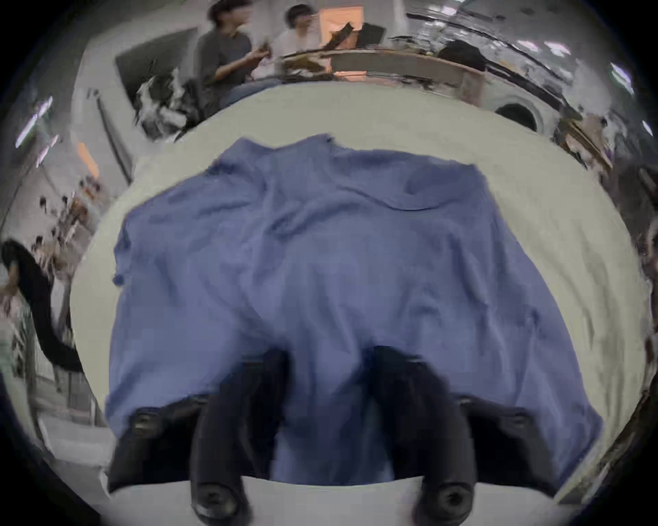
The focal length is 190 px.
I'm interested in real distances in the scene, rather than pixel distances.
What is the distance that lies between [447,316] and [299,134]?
0.925ft

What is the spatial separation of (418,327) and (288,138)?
27.3 cm

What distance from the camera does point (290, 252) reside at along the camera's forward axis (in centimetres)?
16.6

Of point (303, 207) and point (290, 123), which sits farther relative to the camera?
point (290, 123)

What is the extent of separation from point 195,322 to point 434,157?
0.993 feet

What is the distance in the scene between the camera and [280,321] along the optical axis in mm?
142

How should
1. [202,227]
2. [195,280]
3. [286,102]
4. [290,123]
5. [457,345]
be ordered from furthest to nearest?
[286,102] → [290,123] → [202,227] → [195,280] → [457,345]

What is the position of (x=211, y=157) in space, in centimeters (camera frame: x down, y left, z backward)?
(-17.3, 19.0, -24.8)

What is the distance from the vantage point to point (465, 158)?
0.596 feet

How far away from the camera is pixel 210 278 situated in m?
0.16

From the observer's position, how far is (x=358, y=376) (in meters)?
0.12

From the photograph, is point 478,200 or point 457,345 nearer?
point 457,345

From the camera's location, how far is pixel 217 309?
5.93 inches

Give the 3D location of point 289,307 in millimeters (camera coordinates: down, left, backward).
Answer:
(33, 30, -146)

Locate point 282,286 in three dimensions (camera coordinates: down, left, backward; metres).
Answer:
(0.018, 0.037, -0.153)

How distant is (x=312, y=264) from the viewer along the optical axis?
0.16 m

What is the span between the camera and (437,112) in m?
0.30

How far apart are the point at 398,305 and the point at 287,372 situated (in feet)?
0.32

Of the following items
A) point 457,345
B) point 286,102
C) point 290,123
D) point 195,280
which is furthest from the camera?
point 286,102

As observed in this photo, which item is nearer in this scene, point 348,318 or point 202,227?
point 348,318

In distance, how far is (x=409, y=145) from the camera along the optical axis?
0.648 ft

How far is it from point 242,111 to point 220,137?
0.20 m

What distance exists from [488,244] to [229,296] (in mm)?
247
